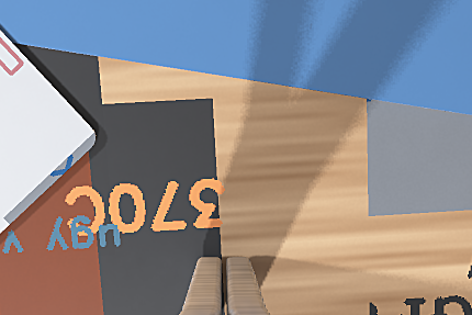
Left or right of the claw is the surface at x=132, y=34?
For the surface at x=132, y=34, it's left.

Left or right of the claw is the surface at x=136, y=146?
For the surface at x=136, y=146, it's left.

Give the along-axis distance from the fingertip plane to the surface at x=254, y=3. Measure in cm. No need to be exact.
1 centimeter more.

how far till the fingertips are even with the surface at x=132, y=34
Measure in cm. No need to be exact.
1 centimeter from the fingertips.

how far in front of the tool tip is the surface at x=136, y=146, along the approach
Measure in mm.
6 millimeters ahead.

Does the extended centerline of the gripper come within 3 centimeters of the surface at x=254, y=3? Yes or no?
no

